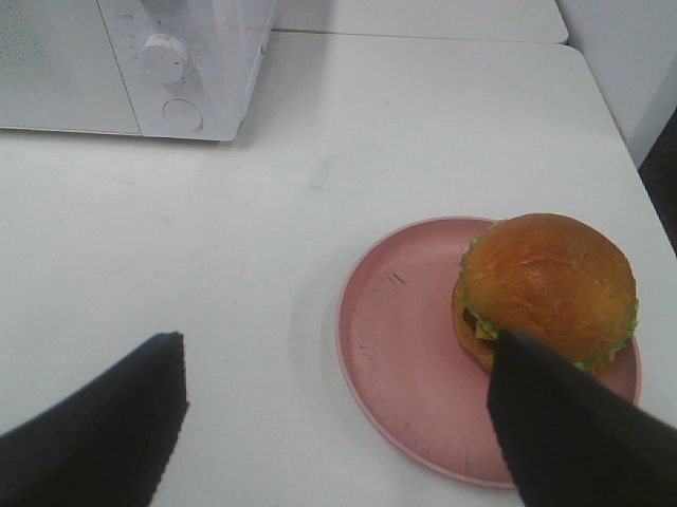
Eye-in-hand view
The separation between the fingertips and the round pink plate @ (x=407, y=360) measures 10.9 inches.
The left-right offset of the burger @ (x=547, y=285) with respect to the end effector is 5.0 inches right.
